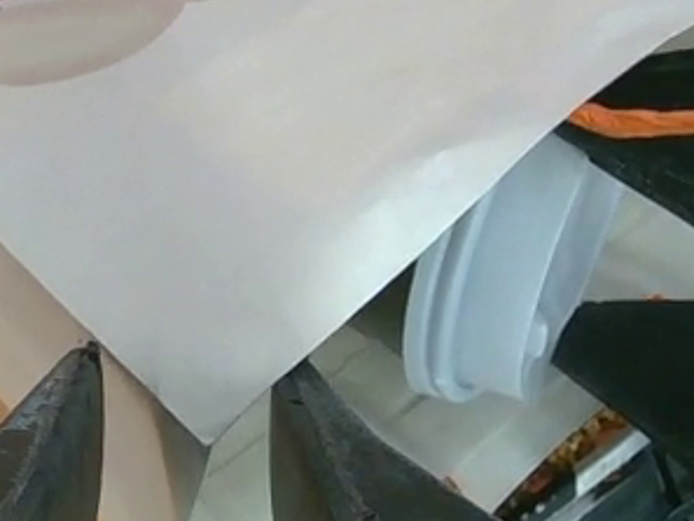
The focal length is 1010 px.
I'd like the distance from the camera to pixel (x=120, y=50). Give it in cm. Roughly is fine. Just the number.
16

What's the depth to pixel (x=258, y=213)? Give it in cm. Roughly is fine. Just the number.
14

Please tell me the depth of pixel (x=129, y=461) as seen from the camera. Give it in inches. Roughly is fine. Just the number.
6

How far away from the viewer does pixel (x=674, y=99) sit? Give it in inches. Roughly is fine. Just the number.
7

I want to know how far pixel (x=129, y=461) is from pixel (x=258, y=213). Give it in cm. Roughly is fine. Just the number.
4

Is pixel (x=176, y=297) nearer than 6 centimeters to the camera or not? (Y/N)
N

